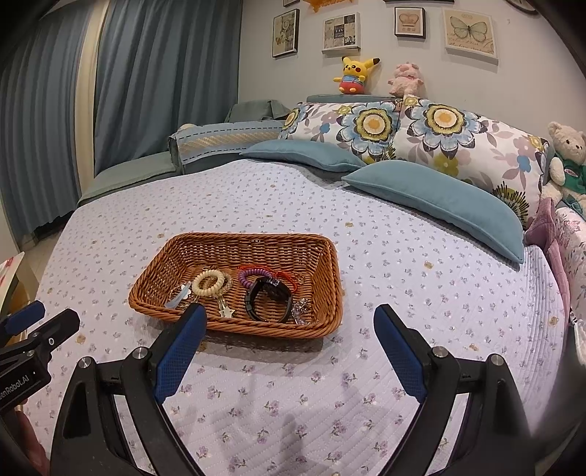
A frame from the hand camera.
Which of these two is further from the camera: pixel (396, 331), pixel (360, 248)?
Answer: Pixel (360, 248)
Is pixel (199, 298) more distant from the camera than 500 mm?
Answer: No
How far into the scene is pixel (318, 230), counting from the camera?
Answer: 551 mm
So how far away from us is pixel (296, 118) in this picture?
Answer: 1152 mm
